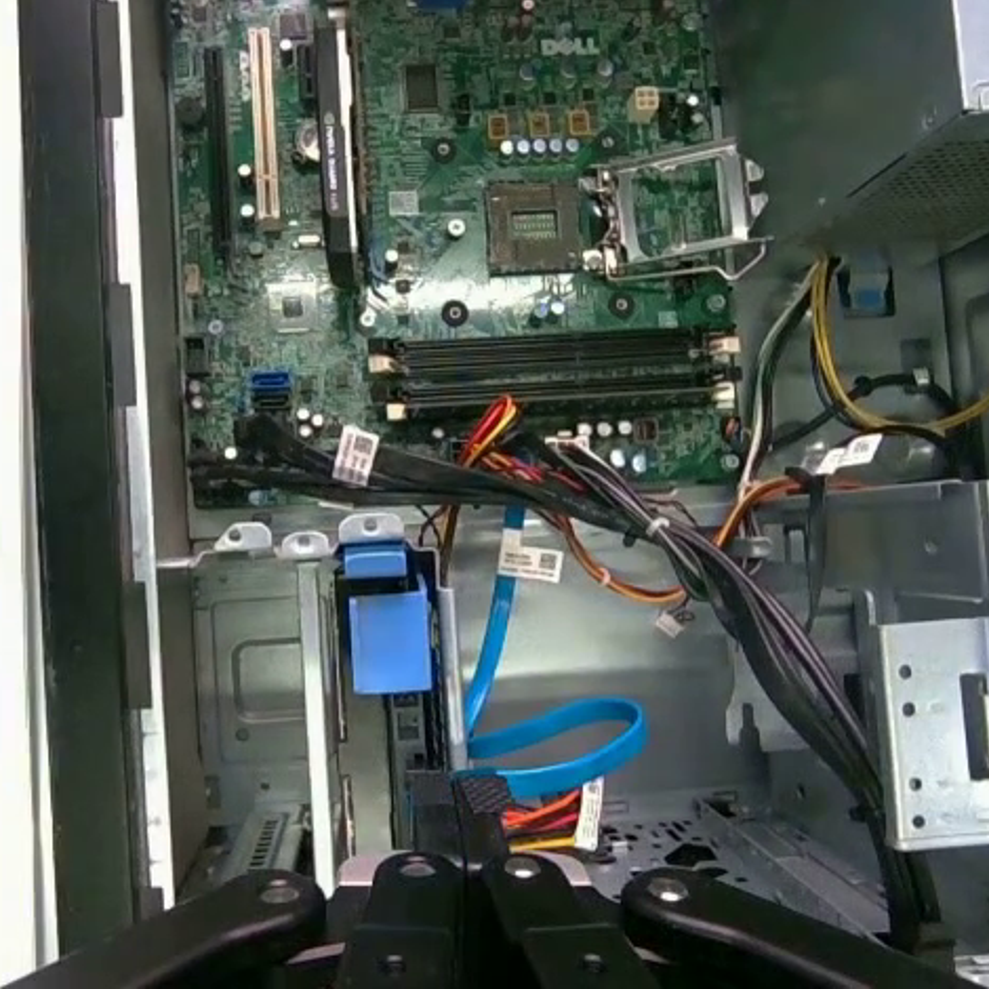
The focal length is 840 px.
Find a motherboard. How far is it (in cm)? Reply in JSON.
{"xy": [413, 236], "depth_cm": 37.3}
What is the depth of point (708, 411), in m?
0.373
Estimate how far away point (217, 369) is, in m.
0.364
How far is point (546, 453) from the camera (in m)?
0.323
